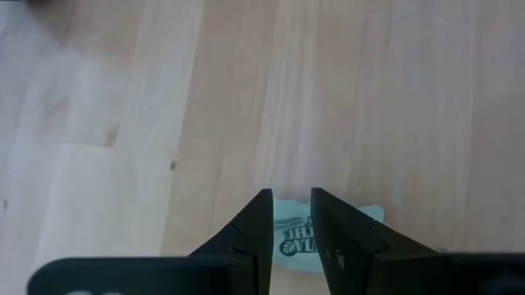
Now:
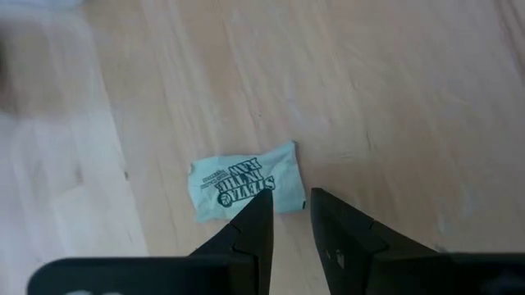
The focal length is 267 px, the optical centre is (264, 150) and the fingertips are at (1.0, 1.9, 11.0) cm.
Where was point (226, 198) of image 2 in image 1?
[289, 247]
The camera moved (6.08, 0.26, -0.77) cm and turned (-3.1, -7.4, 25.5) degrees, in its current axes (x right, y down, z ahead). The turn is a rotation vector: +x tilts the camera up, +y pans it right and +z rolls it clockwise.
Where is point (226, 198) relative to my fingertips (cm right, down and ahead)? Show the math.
In image 1: (289, 247)
Lens distortion: small
Without the rotation = (289, 247) rotated by (3.1, 7.4, -25.5) degrees = (360, 206)
Disparity in x = 360 − 226 = 134 px
Pixels from centre = 360 − 264 = 96 px
Depth = (focal length × move right − pixels from centre × move ahead) / disparity = (267 × 6.08 − 96 × (-0.77)) / 134 = (1623.36 − (-73.92)) / 134 = 1697.28 / 134 = 12.7 cm
Right of the camera = (x − centre x) × depth / focal length = (226 − 264) × 12.7 / 267 = -1.8 cm
Down from the camera = (y − centre y) × depth / focal length = (198 − 150) × 12.7 / 267 = 2.3 cm
From the fingertips = (right, down, depth) − fingertips = (-1.8, 2.3, 12.7) − (1.0, 1.9, 11.0) = (-2.8, 0.4, 1.7) cm
Between the fingers? maybe
